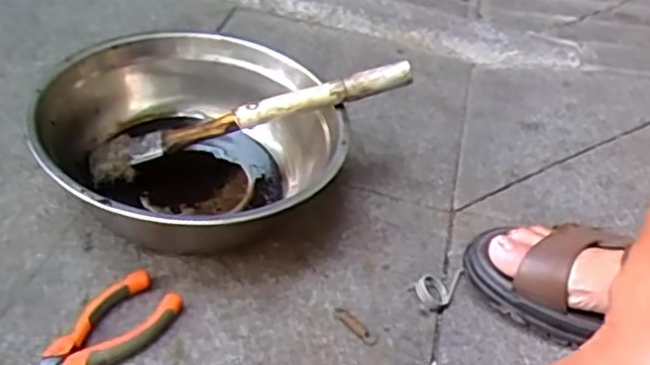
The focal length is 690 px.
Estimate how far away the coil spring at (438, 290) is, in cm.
55.6
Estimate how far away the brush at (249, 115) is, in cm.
58.4
